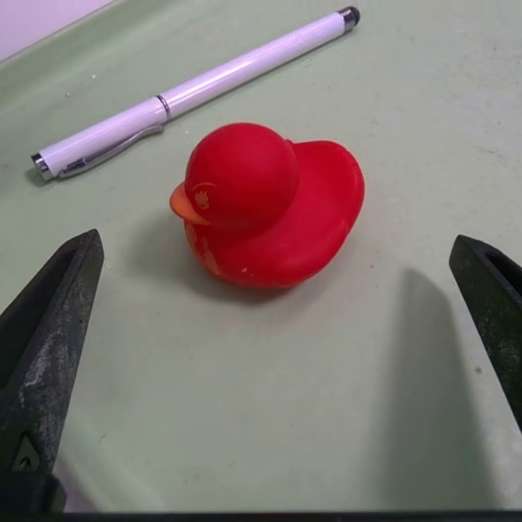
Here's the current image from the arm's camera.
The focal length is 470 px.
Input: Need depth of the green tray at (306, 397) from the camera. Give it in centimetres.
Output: The depth is 11.9cm.
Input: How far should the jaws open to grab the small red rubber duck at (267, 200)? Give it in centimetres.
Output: I'd say 4.7cm.
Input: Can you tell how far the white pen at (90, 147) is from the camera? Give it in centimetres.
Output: I'd estimate 15.3cm.
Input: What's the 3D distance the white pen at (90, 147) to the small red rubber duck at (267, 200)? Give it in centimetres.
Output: Around 7.4cm.
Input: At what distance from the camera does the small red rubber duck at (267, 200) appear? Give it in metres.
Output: The small red rubber duck at (267, 200) sits about 0.109m away.
